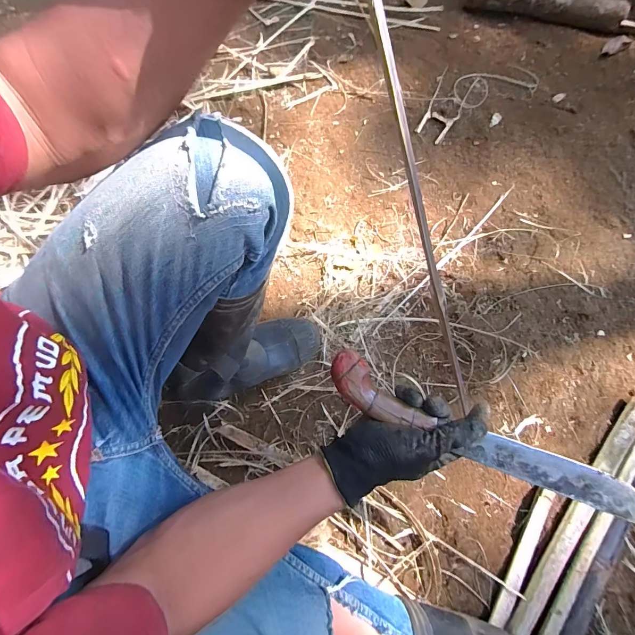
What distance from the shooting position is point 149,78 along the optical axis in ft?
0.752

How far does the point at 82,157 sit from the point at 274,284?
0.445 m

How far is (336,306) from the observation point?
2.164ft

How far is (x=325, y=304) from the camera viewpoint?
26.16 inches

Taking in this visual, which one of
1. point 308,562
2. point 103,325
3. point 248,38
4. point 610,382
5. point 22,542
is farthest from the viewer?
point 248,38

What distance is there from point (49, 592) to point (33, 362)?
14.4 centimetres

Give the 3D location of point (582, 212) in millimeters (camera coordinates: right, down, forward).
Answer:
(566, -225, 724)

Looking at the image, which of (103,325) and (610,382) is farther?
(610,382)

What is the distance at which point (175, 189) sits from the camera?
255 mm

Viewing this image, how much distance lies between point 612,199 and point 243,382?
0.865 metres

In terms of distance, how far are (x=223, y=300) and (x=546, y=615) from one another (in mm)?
643

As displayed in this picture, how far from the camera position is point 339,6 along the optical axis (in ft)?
3.053

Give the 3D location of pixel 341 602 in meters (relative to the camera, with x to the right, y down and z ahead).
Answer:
(0.027, 0.318, 0.395)

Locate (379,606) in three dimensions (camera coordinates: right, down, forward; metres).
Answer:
(0.075, 0.345, 0.422)

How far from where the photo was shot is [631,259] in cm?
68.0

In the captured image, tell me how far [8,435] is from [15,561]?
7.3 cm

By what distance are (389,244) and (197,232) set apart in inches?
20.60

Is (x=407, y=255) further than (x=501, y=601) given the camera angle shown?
Yes

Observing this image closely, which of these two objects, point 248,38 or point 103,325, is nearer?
point 103,325

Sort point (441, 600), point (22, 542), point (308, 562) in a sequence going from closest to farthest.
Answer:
1. point (22, 542)
2. point (308, 562)
3. point (441, 600)

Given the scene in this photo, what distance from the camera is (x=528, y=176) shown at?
2.490 feet

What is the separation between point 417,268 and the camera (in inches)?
27.35

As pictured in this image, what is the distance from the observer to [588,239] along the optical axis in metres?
0.692
